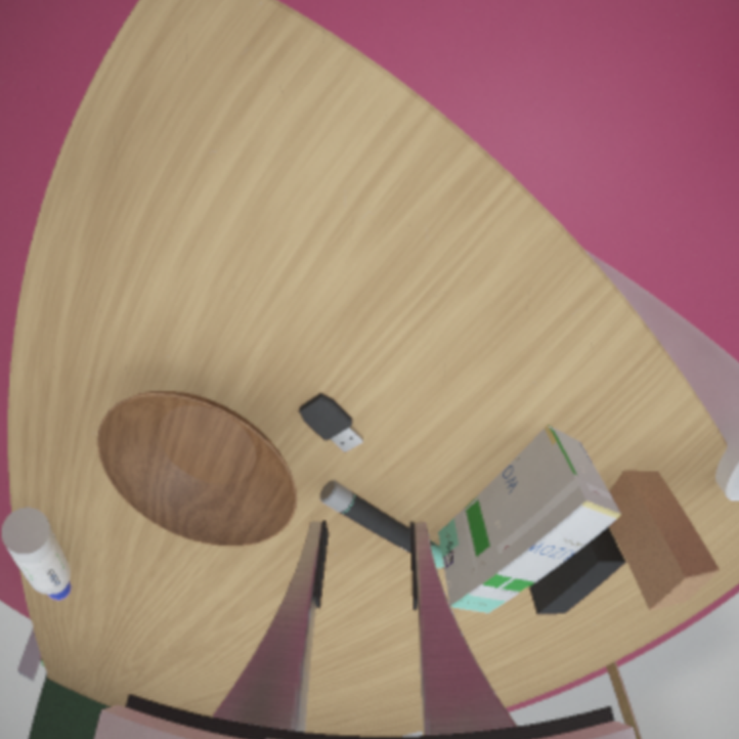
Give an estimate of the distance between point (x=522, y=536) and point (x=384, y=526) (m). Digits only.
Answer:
0.081
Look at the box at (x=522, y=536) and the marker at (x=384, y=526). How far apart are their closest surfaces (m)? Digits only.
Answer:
0.006
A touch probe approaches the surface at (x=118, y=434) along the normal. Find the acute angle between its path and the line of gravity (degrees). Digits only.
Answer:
50
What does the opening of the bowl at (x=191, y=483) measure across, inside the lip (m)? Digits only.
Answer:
0.106
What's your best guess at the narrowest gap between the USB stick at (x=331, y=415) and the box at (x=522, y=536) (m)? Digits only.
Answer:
0.083
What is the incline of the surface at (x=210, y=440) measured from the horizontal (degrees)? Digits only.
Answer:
0
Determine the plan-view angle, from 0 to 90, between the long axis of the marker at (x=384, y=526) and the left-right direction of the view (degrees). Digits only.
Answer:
46
